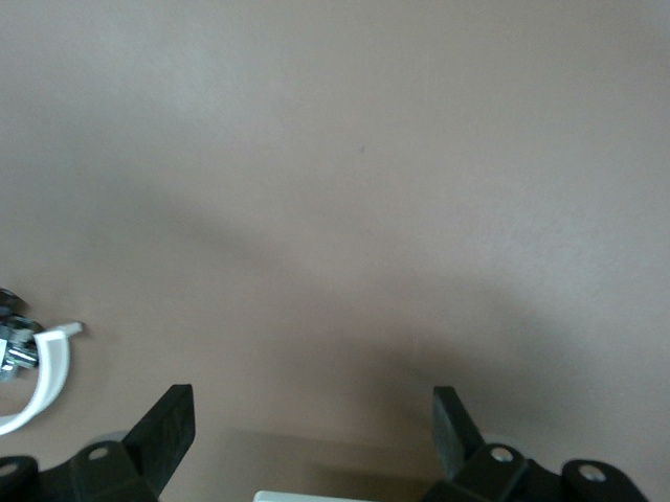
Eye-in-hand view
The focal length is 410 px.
<question>I want to know how far the point at x=94, y=430 is from the camera.
A: 15.5 inches
B: 34.1 inches</question>
<answer>A</answer>
<question>What's the depth of the point at x=44, y=143 in this frame?
A: 20.1 inches
B: 29.5 inches
C: 13.8 inches
D: 9.4 inches</question>
<answer>C</answer>
<question>What is the distance between the camera and the point at x=412, y=430?
A: 109.5 inches
B: 56.8 inches
C: 29.4 inches
D: 15.3 inches</question>
<answer>D</answer>
<question>How far is the point at x=137, y=412 from me, looking through this camera?
A: 8.1 inches
B: 15.3 inches</question>
<answer>B</answer>
<question>What is the distance between the camera and the point at x=310, y=263?
A: 14.3 inches
B: 3.1 inches
C: 6.6 inches
D: 30.8 inches</question>
<answer>A</answer>
<question>The point at x=44, y=143 is how far from the point at x=94, y=430?
A: 18.2 inches
B: 10.7 inches</question>
<answer>B</answer>
